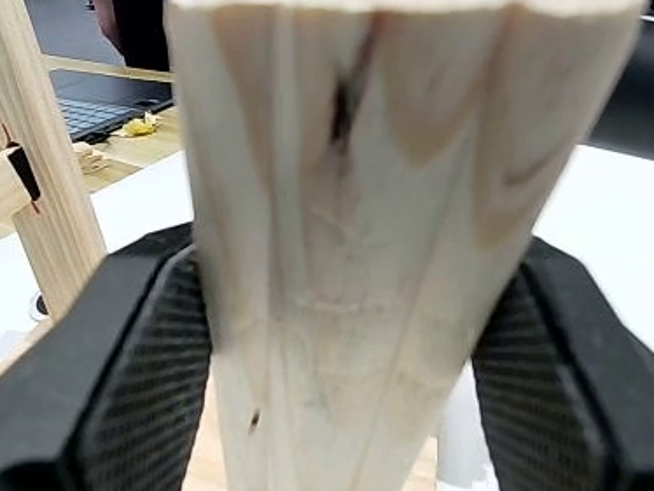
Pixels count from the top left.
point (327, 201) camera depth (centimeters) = 6.3
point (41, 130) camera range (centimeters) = 20.6
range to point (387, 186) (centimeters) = 6.1
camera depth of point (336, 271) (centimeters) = 7.0
